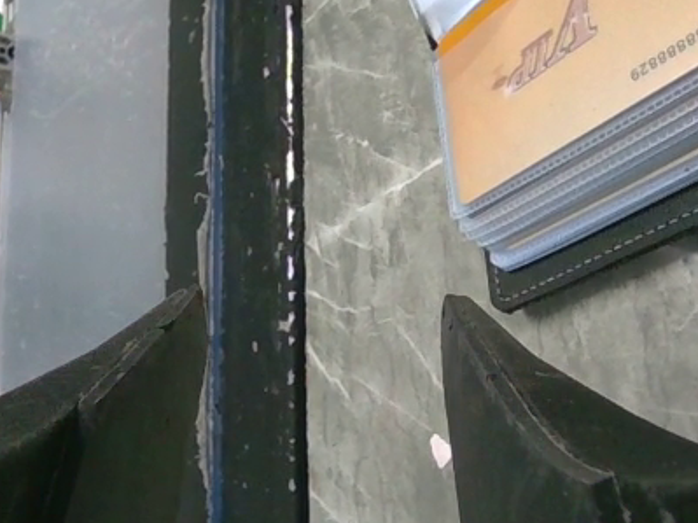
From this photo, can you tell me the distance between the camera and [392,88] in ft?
0.848

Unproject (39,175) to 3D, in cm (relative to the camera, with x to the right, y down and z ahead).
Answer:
(-25.6, -7.1, 62.1)

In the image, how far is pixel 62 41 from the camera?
1.937 ft

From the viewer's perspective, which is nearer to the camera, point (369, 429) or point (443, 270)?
point (443, 270)

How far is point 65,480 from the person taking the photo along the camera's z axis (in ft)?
0.253

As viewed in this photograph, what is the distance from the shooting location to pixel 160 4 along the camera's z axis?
424 mm

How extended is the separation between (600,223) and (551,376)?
8.6cm

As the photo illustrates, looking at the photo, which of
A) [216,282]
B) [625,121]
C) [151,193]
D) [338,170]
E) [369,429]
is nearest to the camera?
[625,121]

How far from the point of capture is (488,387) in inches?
3.80

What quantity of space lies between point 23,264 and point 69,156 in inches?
5.56

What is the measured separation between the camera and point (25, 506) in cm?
6.8

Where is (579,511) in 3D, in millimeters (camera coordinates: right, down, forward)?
(17, 19, 58)

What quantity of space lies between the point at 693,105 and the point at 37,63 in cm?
62.2

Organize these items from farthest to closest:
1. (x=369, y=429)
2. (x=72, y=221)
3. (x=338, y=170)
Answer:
(x=72, y=221) → (x=338, y=170) → (x=369, y=429)

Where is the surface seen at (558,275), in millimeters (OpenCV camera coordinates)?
(52, 3, 188)

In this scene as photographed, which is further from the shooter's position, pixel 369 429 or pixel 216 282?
pixel 216 282

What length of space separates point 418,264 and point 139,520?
0.499ft

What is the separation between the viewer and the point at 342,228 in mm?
279

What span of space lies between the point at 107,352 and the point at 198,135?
0.274m

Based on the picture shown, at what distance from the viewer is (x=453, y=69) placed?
0.690ft

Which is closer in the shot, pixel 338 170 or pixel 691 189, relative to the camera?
pixel 691 189

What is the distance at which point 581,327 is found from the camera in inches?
7.63

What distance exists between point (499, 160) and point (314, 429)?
14.1 cm
